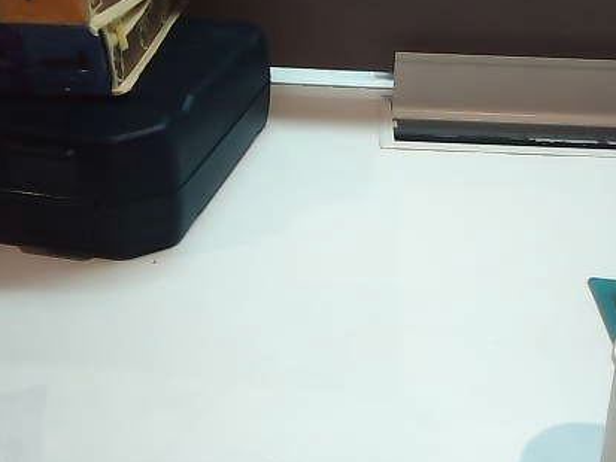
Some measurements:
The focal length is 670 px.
When you look at this picture and think about how far things are from the camera, which would you say is nearer, the point at [264, 197] or the point at [145, 221]?
(1) the point at [145, 221]
(2) the point at [264, 197]
Answer: (1) the point at [145, 221]
When you look at this picture and think about how far things are from the camera, which would you say is nearer, the point at [422, 292] or the point at [257, 149]?
(1) the point at [257, 149]
(2) the point at [422, 292]
Answer: (2) the point at [422, 292]
When you look at this picture and think about how far things are from the camera, which would you say is nearer, the point at [167, 452] or the point at [306, 271]?
(1) the point at [306, 271]
(2) the point at [167, 452]
Answer: (2) the point at [167, 452]
Tell me the distance from the camera to the point at [470, 349].
(1) 92 mm
(2) 383 mm
(3) 148 mm
(4) 238 mm
Answer: (2) 383 mm
